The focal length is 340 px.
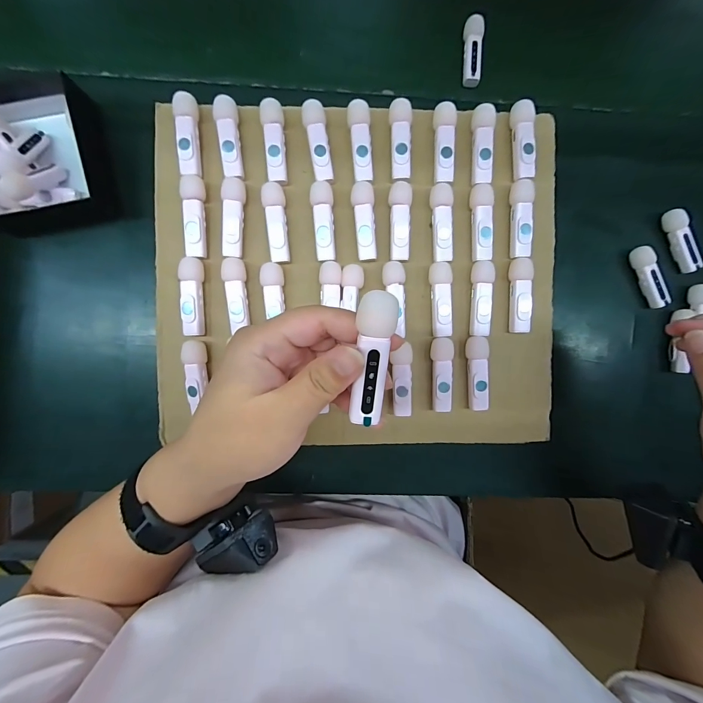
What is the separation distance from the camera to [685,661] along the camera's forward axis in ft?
0.858

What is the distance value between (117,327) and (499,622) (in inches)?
15.93

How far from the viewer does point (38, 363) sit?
13.14 inches

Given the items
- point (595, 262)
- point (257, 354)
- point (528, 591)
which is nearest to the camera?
point (257, 354)

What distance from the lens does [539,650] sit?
0.221 m

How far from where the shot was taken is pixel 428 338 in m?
0.302

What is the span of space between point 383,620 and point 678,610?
24.7 cm

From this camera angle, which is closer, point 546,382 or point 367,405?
point 367,405

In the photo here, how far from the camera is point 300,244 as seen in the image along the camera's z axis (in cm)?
29.8

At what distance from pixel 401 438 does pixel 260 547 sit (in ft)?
0.479

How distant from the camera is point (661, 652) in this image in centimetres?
28.3

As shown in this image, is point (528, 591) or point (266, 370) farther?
point (528, 591)

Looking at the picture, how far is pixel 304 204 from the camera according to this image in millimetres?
296

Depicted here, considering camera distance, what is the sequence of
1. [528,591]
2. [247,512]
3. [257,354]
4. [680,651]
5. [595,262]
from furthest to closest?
[528,591], [595,262], [680,651], [247,512], [257,354]

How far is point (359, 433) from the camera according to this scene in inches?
11.98

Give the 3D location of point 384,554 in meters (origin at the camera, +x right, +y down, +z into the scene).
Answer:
(0.024, 0.151, 0.252)

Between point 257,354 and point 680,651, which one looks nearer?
point 257,354

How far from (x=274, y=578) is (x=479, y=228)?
305 mm

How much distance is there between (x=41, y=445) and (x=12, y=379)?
0.072 metres

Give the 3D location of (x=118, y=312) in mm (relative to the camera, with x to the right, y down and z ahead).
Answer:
(-232, -39, 336)

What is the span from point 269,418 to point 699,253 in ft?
1.490

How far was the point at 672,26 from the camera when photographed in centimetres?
38.6

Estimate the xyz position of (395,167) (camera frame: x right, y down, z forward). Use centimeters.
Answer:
(3.7, -15.6, 28.5)
